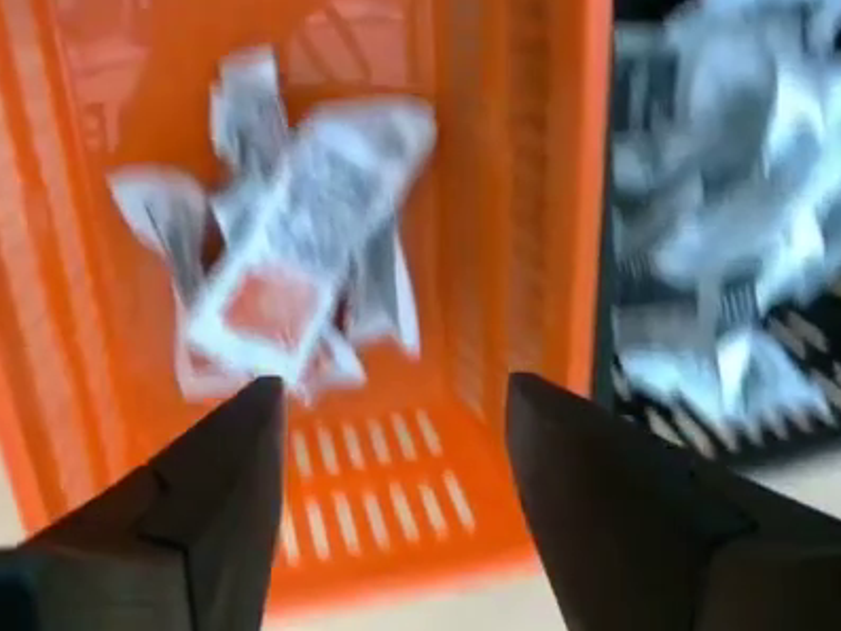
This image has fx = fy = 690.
<question>Calculate the end-effector-frame translation, excluding approach, that aligns the gripper with the orange bin seen at column 227, row 166. Measure in centimeters.</question>
<answer>3.3 to the left; 2.6 up</answer>
<question>Find the distance between the orange bin seen at column 227, row 166 and the camera. Measure in centimeters.</question>
<answer>15.5</answer>
